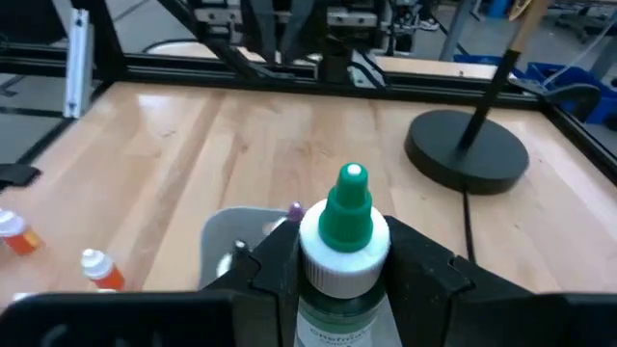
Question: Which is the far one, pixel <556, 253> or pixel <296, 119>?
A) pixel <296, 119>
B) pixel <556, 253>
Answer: A

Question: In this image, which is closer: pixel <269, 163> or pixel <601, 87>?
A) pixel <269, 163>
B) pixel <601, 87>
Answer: A

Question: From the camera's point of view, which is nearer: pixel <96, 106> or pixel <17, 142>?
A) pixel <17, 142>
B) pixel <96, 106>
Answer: A

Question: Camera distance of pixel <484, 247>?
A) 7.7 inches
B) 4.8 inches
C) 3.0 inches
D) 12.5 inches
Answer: D

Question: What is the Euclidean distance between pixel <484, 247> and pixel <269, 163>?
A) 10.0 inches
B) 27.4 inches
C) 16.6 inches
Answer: A

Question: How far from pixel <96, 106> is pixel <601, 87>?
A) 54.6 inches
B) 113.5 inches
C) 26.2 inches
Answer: B

